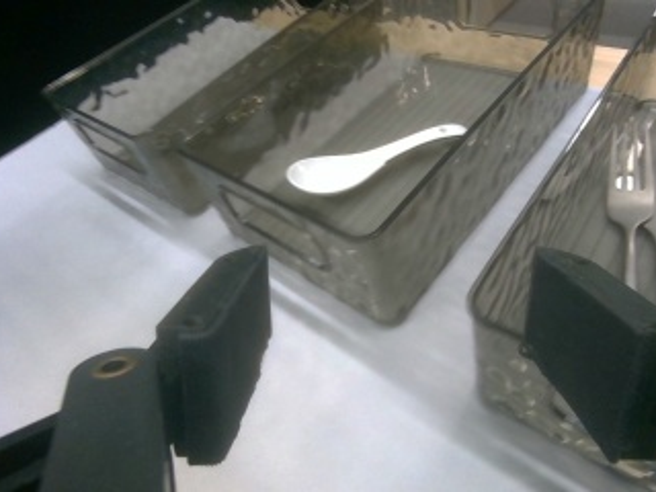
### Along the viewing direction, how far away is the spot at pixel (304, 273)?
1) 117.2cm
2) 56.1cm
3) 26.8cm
3

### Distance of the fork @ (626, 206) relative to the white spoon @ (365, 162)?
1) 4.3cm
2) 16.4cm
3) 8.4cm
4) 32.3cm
2

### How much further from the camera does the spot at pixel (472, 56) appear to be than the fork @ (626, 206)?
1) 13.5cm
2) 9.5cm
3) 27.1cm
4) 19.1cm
1

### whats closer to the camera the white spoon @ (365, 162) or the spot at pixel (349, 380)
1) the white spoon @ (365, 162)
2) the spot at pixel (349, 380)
2

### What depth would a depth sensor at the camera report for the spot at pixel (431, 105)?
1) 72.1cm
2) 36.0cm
2

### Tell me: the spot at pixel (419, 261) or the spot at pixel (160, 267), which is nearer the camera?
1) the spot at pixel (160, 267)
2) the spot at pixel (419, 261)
2

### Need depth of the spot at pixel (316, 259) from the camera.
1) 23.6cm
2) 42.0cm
1

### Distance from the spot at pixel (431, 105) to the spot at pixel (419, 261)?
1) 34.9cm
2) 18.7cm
2

